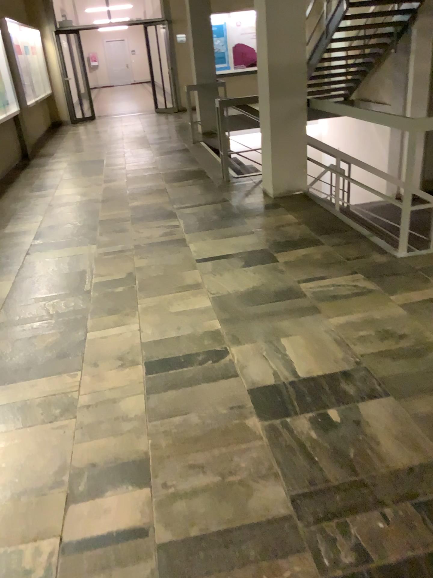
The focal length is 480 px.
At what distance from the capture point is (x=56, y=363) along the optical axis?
8.20 ft

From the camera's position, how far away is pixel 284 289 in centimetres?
301

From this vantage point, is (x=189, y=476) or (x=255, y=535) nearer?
(x=255, y=535)

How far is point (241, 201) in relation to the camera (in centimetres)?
478

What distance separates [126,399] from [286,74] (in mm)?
3558

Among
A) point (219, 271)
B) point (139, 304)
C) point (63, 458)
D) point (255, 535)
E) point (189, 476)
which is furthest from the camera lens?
point (219, 271)

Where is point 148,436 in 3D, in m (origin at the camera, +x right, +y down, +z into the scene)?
(-0.27, 0.63, 1.95)

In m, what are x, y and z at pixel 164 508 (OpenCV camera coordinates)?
(-0.17, 0.76, 1.62)

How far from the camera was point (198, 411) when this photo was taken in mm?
2062

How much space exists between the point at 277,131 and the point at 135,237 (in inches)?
70.1

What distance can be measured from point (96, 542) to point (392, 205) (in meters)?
2.83

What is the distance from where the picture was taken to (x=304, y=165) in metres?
4.78

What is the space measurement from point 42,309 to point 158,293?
0.75 m

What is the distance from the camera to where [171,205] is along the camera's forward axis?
4.84 meters

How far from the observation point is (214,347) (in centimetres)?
250

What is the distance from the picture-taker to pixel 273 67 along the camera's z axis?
14.7ft

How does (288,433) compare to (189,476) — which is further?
(288,433)

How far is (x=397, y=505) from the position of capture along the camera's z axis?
60.8 inches

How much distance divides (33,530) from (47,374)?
938 mm

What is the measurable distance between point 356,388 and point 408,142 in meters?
1.78

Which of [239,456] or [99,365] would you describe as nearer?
[239,456]

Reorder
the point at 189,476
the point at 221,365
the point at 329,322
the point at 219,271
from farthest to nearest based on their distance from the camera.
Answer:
the point at 219,271 → the point at 329,322 → the point at 221,365 → the point at 189,476

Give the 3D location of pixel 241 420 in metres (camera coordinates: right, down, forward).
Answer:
(0.11, 0.57, 1.98)
